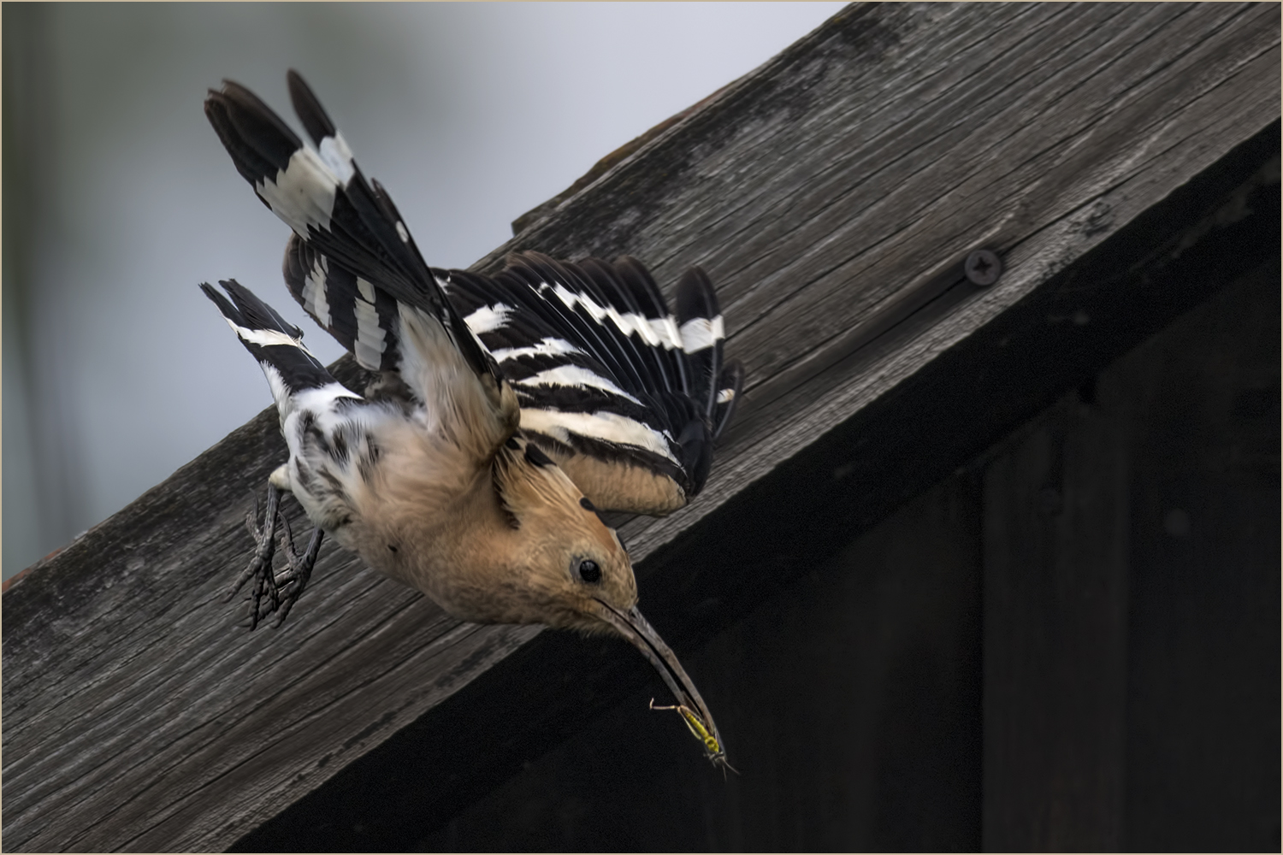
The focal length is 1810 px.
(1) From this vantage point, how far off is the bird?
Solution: 49.5 cm
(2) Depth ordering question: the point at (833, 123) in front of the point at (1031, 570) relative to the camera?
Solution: Yes
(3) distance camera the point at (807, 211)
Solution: 58.2 cm
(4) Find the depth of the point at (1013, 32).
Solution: 57.8 cm
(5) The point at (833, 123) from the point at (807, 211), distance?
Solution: 2.9 cm
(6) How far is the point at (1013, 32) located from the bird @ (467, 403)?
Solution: 22.1 cm
